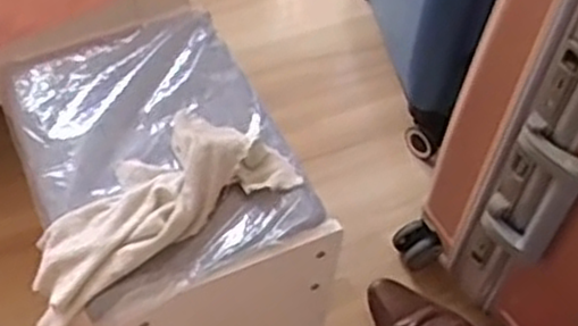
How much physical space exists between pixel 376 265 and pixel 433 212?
0.392 ft

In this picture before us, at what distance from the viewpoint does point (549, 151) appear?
2.518 ft

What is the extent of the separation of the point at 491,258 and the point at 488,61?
0.24m

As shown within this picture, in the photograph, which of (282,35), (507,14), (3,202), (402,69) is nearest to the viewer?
(507,14)

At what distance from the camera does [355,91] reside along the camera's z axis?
5.062 ft

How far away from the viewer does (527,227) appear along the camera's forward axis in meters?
0.86

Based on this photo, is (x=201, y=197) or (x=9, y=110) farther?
(x=9, y=110)

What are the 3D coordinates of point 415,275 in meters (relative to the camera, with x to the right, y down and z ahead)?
(0.175, 0.157, 1.156)

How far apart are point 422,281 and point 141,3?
1.766 feet

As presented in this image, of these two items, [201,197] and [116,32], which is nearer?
[201,197]

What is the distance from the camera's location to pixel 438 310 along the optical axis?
3.574 feet

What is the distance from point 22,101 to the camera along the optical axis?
2.699 ft

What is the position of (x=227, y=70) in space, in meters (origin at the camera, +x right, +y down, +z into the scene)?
(-0.065, -0.098, 0.877)

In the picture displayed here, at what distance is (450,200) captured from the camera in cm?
103.1

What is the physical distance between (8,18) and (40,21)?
3.9cm

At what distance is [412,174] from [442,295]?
23.8 centimetres

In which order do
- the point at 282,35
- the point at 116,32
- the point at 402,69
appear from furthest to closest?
the point at 282,35, the point at 402,69, the point at 116,32

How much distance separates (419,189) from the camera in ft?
4.14

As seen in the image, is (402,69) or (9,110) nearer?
(9,110)

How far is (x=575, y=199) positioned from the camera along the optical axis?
0.78 metres

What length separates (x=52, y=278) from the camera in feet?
2.35

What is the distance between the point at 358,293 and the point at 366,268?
4.0 cm

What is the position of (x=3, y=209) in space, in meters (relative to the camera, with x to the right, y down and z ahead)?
(-0.397, 0.065, 1.134)
